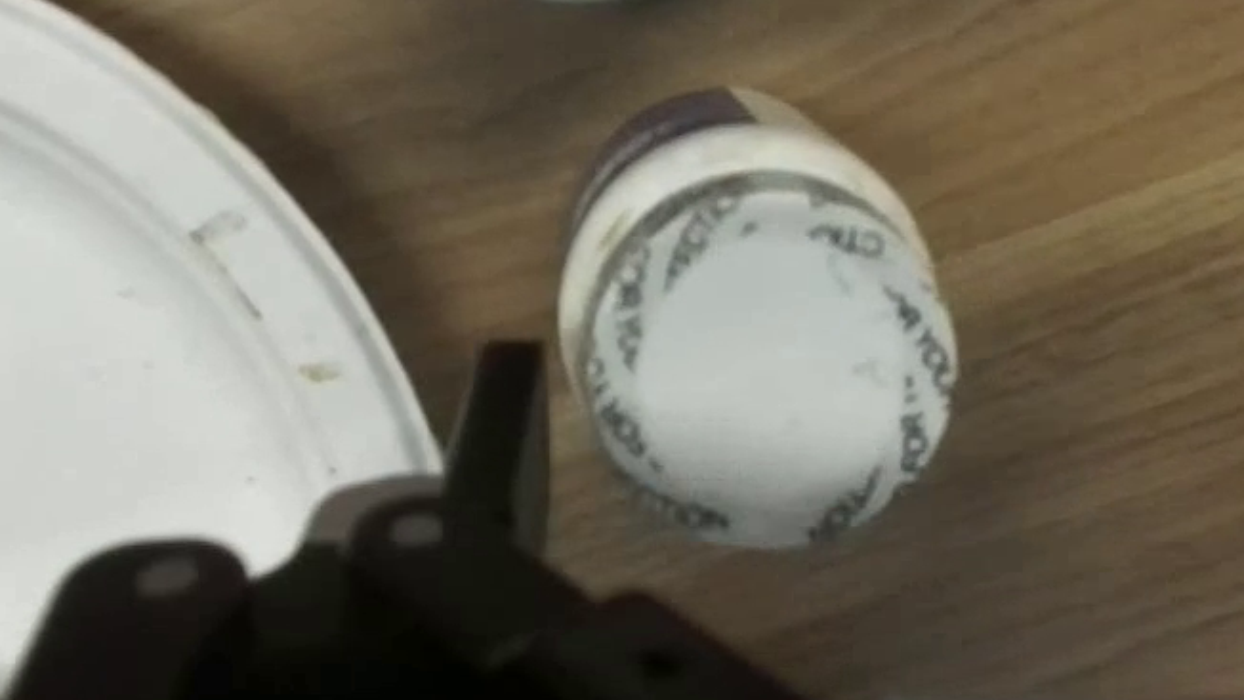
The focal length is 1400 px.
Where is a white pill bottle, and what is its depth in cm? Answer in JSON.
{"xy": [762, 344], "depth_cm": 14.5}
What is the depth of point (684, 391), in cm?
14.6
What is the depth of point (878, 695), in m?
0.25
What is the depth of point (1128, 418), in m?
0.24
